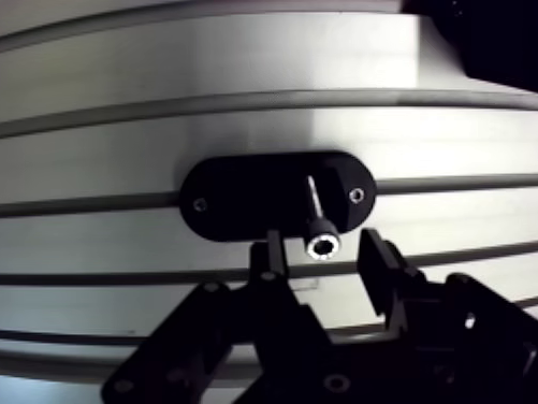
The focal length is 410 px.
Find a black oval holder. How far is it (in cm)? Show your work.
Location: (236, 199)
Opposite edges: (179, 201), (376, 191)
Span in pixels = √((376 − 179)² + (201 − 191)²) = 197 px
Physical span ≈ 10.4 cm
Distance = focal length × physical span ÷ span in pixels = 410 × 10.4 ÷ 197 = 21.6 cm
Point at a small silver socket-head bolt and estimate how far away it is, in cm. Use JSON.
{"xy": [321, 242], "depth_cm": 18.0}
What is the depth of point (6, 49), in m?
0.192
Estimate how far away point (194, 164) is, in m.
0.217
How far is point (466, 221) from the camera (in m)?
0.230
